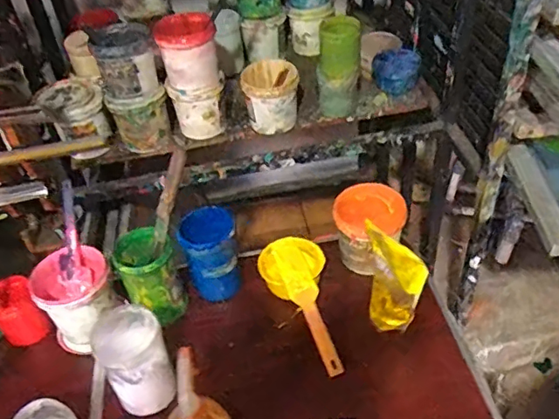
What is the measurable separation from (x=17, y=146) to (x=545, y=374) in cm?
148.6

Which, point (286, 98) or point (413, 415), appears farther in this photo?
point (286, 98)

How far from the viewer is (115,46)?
3.485ft

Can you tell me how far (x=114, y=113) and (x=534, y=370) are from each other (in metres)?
1.329

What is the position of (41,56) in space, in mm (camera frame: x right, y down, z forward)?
(-587, -378, 1369)

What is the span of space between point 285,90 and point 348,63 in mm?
152

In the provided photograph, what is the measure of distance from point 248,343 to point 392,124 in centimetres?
65.6

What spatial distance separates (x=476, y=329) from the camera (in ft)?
5.063

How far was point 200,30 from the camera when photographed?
3.747 feet

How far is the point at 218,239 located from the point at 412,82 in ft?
2.129

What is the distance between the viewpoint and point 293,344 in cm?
93.9

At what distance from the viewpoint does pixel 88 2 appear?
151.7cm

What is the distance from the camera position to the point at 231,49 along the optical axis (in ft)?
4.550

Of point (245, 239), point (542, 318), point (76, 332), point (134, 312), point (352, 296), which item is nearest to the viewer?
point (134, 312)

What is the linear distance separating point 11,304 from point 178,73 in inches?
21.58

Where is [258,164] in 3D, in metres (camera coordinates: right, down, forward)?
(-0.046, -0.098, 1.200)

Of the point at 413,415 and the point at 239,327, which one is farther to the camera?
the point at 239,327

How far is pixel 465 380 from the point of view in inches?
33.86

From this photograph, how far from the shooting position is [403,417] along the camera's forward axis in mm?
817

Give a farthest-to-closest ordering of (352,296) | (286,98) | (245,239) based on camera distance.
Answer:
(245,239), (286,98), (352,296)

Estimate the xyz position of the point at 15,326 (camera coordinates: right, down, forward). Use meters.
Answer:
(-0.445, 0.196, 0.932)

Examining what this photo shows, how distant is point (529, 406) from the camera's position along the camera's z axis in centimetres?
155.5
